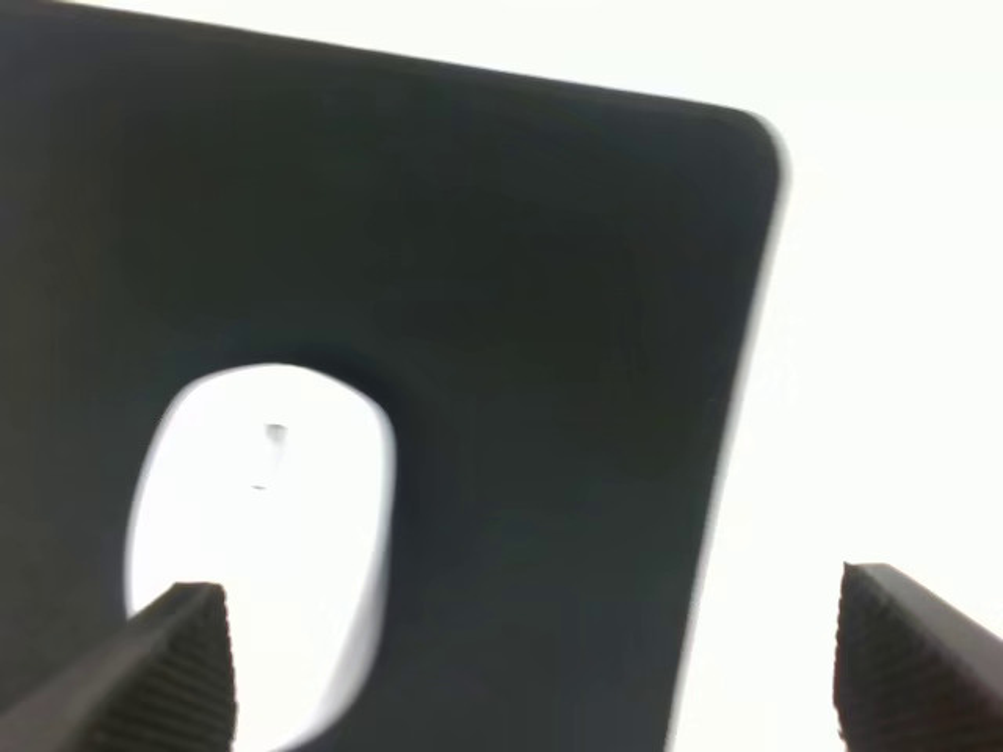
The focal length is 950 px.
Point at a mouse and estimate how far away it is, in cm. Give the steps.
Pixel: (259, 535)
Endpoints: (125, 545), (384, 570)
Size in the image = sqrt((384 - 125)^2 + (570 - 545)^2) = 260 px
Real size ≈ 7.3 cm
Distance = focal length * real size / size in the image = 950 * 7.3 / 260 = 26.7 cm
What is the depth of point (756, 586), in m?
0.273
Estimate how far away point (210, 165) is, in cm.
26.4
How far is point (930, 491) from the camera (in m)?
0.273
